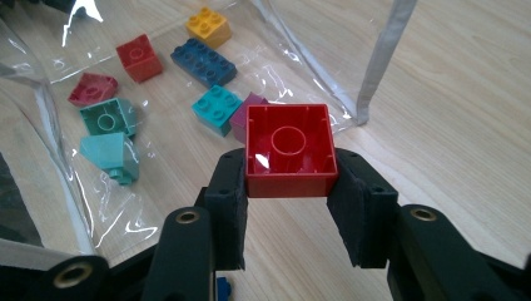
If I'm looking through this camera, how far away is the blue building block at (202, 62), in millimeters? 254 millimeters.
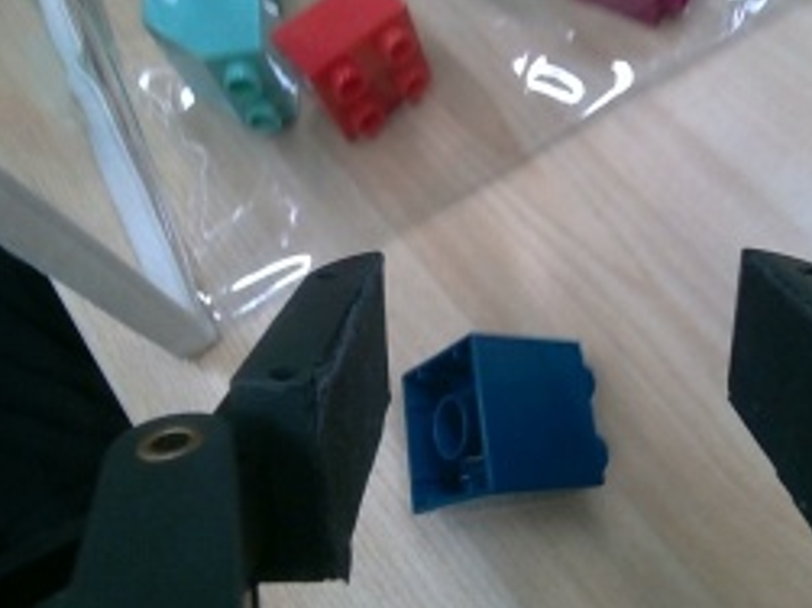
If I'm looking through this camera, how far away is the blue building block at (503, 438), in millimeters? 135 millimeters.
